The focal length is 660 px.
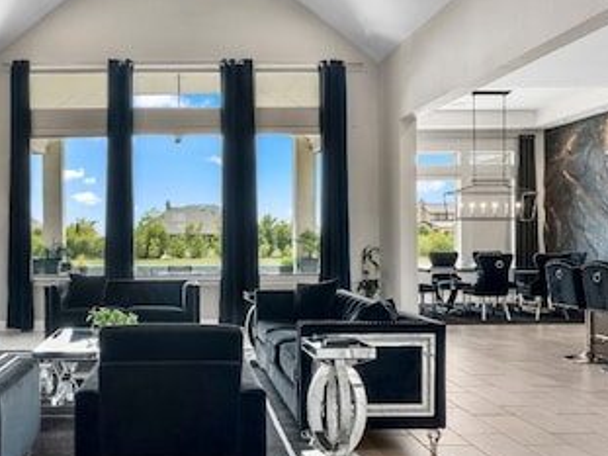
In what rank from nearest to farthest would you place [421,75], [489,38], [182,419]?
[182,419], [489,38], [421,75]

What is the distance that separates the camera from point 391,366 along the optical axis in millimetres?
4219

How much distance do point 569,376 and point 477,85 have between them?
9.57 ft

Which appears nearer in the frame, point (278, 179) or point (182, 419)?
point (182, 419)

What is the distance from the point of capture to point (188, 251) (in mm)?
9091

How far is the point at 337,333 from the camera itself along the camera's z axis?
417cm

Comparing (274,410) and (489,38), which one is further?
(489,38)

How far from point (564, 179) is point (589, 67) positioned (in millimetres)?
4941

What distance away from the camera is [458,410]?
5223mm

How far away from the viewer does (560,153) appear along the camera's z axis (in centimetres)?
1322

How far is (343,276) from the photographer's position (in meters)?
9.11

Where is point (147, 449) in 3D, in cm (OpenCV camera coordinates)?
(-67, 94, 271)

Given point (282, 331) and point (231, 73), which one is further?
point (231, 73)

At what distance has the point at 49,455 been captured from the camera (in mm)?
3660

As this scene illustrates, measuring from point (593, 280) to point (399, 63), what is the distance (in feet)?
11.5

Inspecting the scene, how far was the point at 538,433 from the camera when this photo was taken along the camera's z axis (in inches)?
184

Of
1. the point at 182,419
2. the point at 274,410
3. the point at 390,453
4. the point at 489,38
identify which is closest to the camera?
the point at 182,419

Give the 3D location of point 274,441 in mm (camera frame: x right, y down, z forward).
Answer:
(-199, 1350, 4160)

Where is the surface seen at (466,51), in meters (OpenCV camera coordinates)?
(1.54, -1.73, 6.96)

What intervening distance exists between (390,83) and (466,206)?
4.82 meters

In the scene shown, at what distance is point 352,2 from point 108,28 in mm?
3191

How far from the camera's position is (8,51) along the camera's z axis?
27.5ft

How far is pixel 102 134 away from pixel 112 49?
3.72 ft
